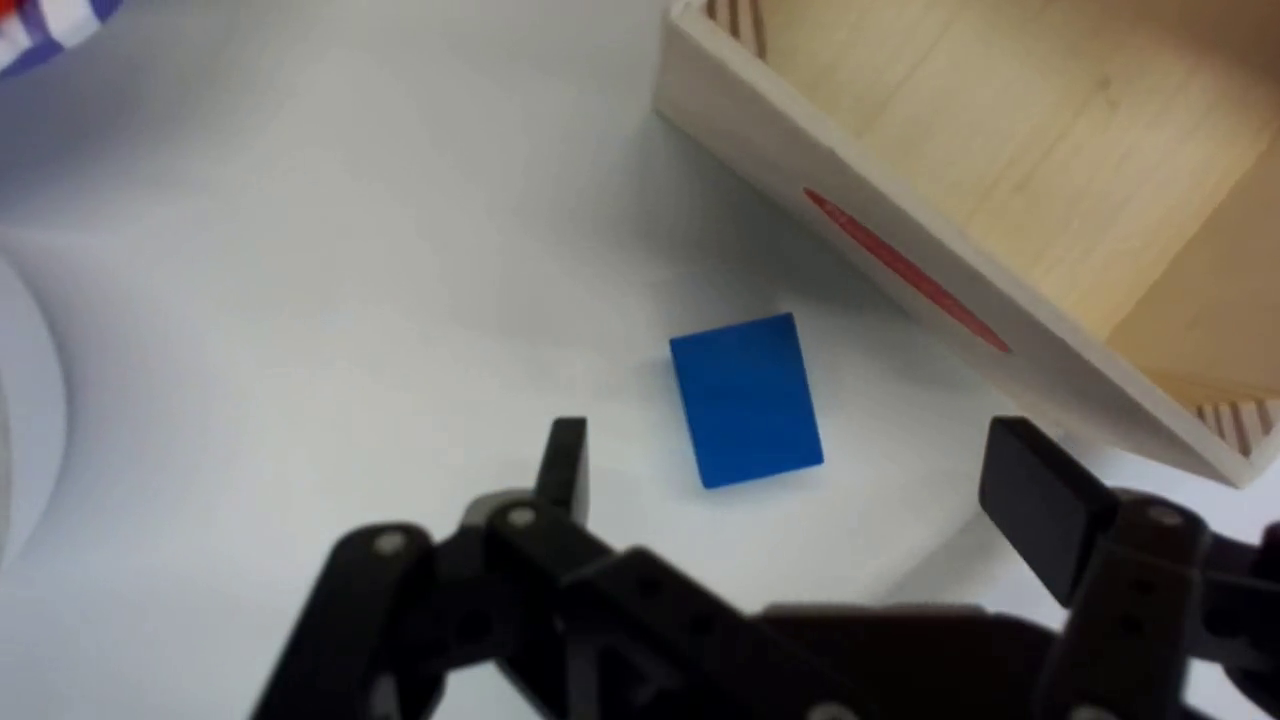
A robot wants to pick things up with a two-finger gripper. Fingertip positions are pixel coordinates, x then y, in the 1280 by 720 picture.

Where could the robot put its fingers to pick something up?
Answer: [[632, 273], [860, 496]]

